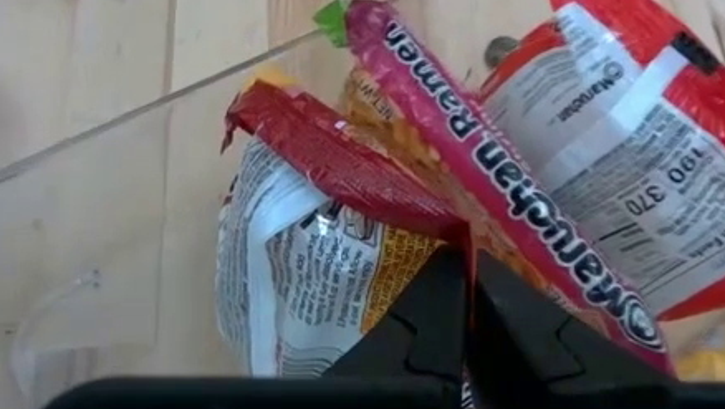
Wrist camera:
The scene depth at the point at [576, 116] is 15 cm.
Out of the point at [419, 204] and the red ramen packet at [629, 176], the one further from the camera is the red ramen packet at [629, 176].
The scene depth at the point at [494, 58] is 27 cm.
Comparing the point at [391, 338] with the point at [149, 174], the object at greater depth is the point at [149, 174].
The estimated distance from the point at [391, 338] to the red ramen packet at [629, 176] is 11 cm.
The real-world distance between the point at [419, 204] and the point at [149, 174] is approximately 17 cm.
The z-distance from the camera to the point at [424, 72] is 14 cm.
